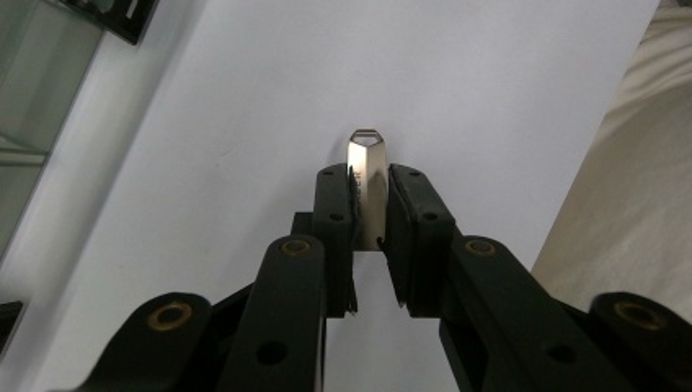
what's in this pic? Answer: A black two-jaw gripper is closed around a small silver metallic object over a plain white surface, with beige fabric off to the right.
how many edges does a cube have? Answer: 12 edges
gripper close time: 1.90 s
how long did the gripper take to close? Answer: The gripper took 1.90 s to close.
Quick sanity check: the spot at (609, 198) more than 80 millimeters out from the camera? Reply YES or NO. Answer: YES
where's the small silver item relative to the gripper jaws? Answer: It's between the two black jaws.
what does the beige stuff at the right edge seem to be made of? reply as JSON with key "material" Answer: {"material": "fabric"}
Say which is more distant from the camera: the small silver metal flash drive at pixel (368, 173) or the spot at (217, 188). Answer: spot at (217, 188)
